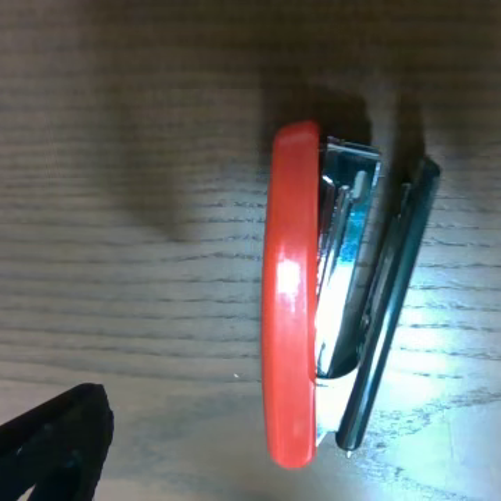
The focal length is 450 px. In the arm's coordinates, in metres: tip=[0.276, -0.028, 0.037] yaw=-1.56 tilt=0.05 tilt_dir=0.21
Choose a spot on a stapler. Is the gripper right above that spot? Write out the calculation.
Stapler: pixel (331, 311)
Where the gripper would land: (313, 335)
Error right in the picture ≈ 0.004 m
Error up in the picture ≈ 0.007 m
Picture right, in the arm's axes = (cos(yaw), sin(yaw)) = (cos(-1.56), sin(-1.56)) = (0.011, -1.000)
Picture up, in the arm's axes = (-sin(yaw), cos(yaw)) = (1.000, 0.011)
Move = error right · picture right + error up · picture up = 0.004 · (0.011, -1.000) + 0.007 · (1.000, 0.011) = (0.007, -0.004) m
Target = tip + move = (0.276, -0.028) + (0.007, -0.004) = (0.283, -0.032) m
Distance to move = √(0.007² + (-0.004)²) = 0.008 m
Lined up (within 0.02 m)? 0.008 < 0.02, so yes
